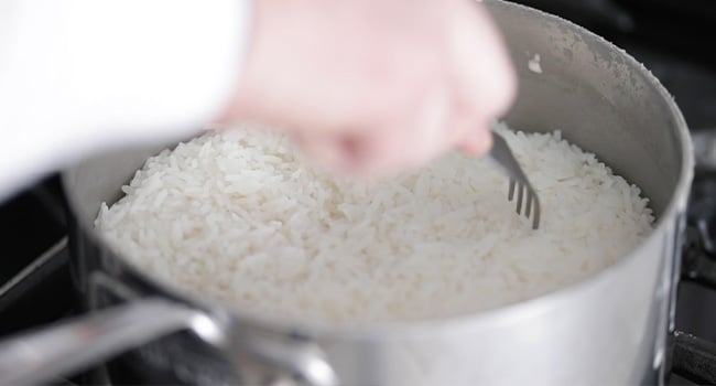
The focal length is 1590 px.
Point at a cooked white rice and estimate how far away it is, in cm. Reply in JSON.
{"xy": [369, 231], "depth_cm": 70.4}
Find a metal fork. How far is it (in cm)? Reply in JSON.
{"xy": [516, 180], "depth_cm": 71.8}
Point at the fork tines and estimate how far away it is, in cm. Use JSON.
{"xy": [529, 202], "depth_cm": 71.3}
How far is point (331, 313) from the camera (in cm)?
64.0
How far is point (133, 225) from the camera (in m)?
0.710
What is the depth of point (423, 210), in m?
0.721
